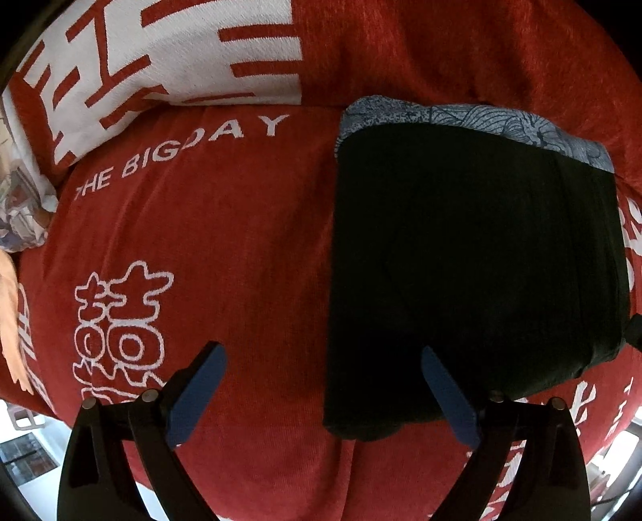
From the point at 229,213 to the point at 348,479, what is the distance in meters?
0.242

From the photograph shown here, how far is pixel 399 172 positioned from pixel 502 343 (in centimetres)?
10.6

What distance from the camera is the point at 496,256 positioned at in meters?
0.107

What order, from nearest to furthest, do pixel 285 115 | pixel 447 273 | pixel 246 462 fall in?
pixel 447 273
pixel 246 462
pixel 285 115

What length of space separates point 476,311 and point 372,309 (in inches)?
2.10

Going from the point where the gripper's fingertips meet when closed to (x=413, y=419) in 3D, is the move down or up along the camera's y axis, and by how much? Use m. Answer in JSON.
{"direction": "down", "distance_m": 0.040}

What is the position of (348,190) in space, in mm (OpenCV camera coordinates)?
(14, -45, 130)

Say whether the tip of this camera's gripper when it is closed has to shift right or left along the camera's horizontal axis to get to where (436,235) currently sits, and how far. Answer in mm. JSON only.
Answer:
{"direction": "right", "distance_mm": 57}

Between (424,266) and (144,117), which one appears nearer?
(424,266)

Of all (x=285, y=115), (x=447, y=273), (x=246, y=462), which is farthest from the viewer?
(x=285, y=115)

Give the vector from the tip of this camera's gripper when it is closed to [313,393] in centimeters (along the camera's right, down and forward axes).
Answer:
(-0.7, 5.3, 3.3)

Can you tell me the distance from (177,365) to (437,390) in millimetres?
182

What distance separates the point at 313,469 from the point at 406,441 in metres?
0.079

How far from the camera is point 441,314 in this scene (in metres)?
0.108

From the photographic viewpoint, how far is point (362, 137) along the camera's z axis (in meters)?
0.131

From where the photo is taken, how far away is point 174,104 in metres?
0.189

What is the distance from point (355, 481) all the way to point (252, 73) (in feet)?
1.147

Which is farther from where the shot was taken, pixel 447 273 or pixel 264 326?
pixel 264 326

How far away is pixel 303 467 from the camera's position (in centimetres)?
15.6

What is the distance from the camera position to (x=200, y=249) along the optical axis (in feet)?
0.576

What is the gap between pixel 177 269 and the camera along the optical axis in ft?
0.567

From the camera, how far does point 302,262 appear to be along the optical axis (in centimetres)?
17.7

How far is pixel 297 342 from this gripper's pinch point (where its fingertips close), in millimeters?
44

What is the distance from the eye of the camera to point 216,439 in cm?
15.6

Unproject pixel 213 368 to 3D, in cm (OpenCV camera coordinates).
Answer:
(-4.9, 4.2, 9.7)

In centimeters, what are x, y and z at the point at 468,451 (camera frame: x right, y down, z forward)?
(12.2, 14.9, 13.9)
